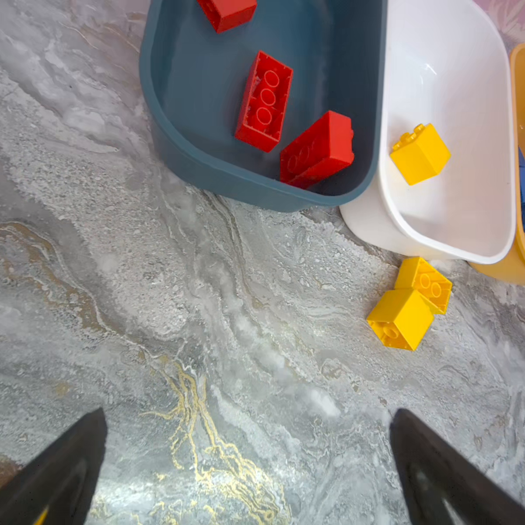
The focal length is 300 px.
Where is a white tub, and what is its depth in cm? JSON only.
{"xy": [448, 217], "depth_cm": 31.5}
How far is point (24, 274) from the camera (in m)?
0.178
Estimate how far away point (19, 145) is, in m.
0.185
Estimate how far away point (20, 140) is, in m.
0.185
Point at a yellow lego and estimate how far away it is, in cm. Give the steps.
Position in the image: (419, 152)
Opposite edges: (406, 133), (434, 175)
Size in the image = √((434 − 406)² + (175 − 133)²) = 50 px
Actual size ≈ 4.7 cm
Depth = focal length × actual size / size in the image = 300 × 4.7 / 50 = 28.2 cm
